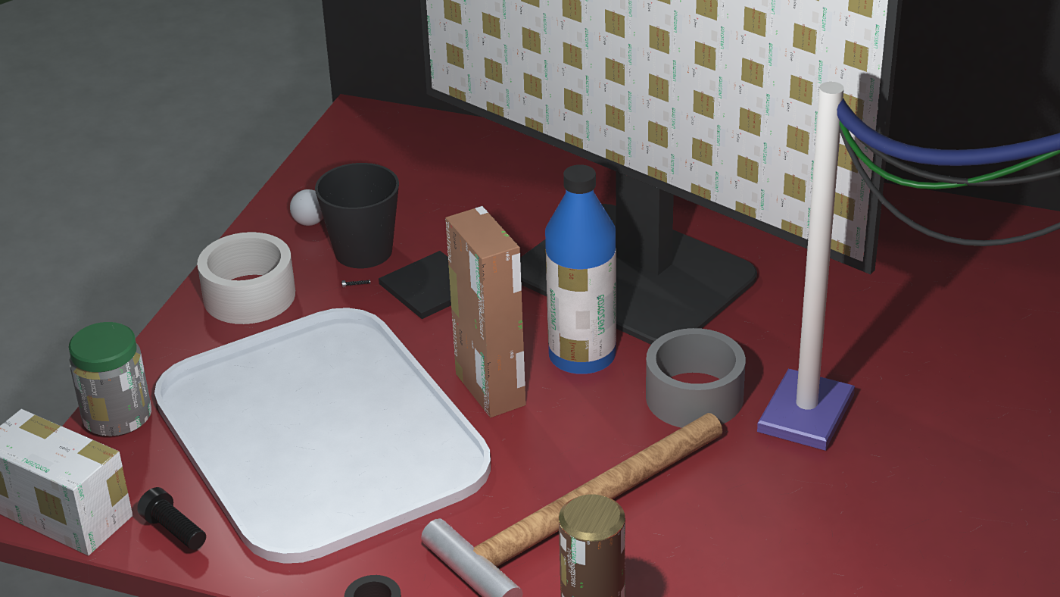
| distance camera to the jar at pixel <109, 379> (m) | 1.7 |
| measured depth of pixel <237, 552> (m) | 1.7 |
| the bottle at pixel <581, 277> depth (from camera) (m) | 1.8 |
